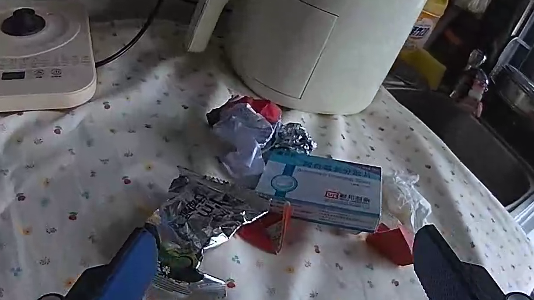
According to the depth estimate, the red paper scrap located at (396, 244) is 29.2 centimeters from the camera.
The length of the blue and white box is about 10.1 centimeters.
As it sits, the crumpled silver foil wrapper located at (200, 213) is 3.8 centimeters tall.
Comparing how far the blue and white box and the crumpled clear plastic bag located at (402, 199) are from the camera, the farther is the crumpled clear plastic bag.
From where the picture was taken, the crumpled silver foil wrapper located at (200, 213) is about 23.8 centimeters away.
